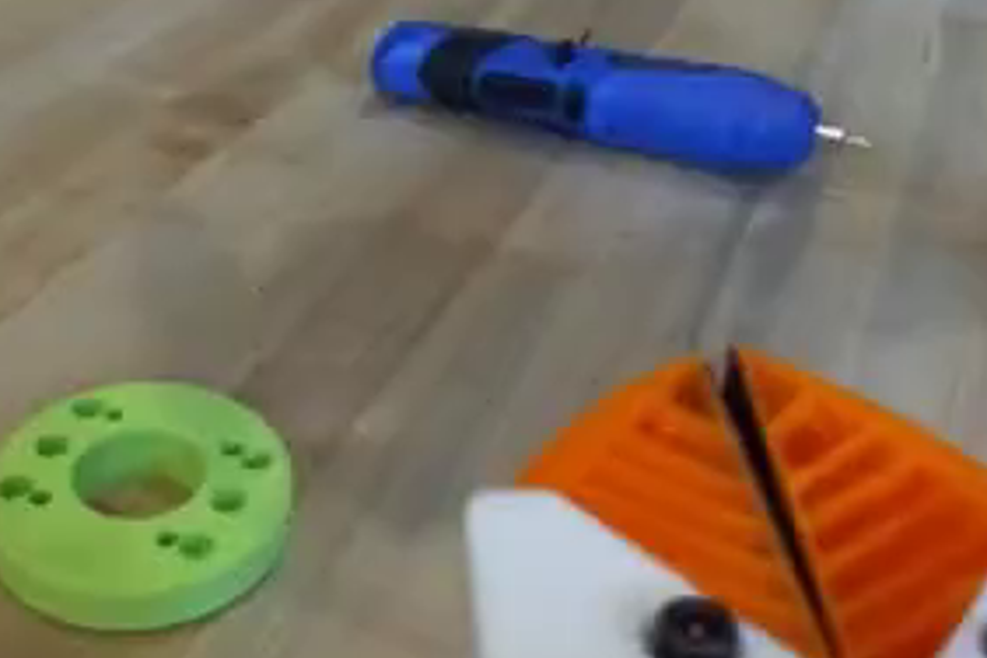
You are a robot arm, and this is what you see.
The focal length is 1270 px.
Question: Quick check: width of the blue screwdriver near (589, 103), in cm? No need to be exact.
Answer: roughly 4 centimetres

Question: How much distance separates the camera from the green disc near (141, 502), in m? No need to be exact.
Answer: roughly 0.38 metres

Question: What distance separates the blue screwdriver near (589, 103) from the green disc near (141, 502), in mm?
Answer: roughly 289 millimetres

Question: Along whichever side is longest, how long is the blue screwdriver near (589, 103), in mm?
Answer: roughly 203 millimetres

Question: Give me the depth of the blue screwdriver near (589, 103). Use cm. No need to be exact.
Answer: roughly 57 centimetres

